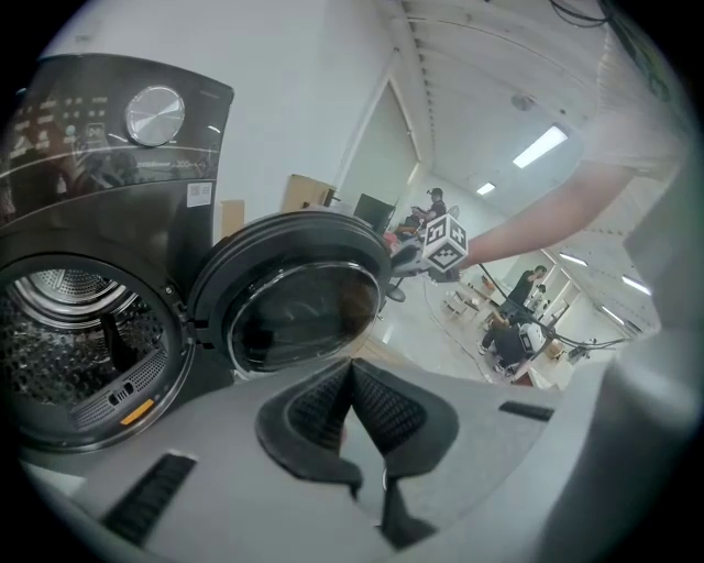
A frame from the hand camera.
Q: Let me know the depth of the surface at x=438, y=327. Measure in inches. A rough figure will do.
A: 86 inches
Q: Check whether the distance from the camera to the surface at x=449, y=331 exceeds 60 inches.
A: yes
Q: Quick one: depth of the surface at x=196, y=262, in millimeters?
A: 224 millimeters
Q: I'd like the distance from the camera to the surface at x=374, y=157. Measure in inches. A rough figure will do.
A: 88 inches
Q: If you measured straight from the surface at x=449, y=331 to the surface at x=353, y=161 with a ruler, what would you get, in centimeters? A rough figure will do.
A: 273 centimeters
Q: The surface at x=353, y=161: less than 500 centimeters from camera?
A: yes
